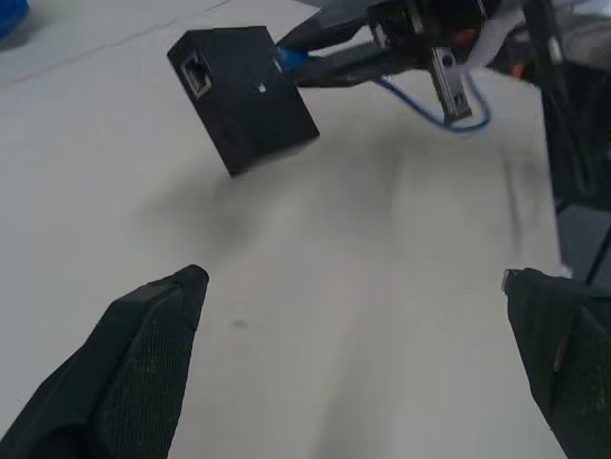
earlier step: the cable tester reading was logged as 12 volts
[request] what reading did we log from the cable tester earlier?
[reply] 12 volts
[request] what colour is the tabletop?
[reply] the tabletop is white or light grey.
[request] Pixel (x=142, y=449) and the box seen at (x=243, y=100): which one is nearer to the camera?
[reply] Pretty sure it's pixel (x=142, y=449).
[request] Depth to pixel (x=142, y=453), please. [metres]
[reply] Depth: 0.068 m.
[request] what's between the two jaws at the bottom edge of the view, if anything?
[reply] nothing, they're open and empty
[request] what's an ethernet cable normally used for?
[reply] connecting devices to a network
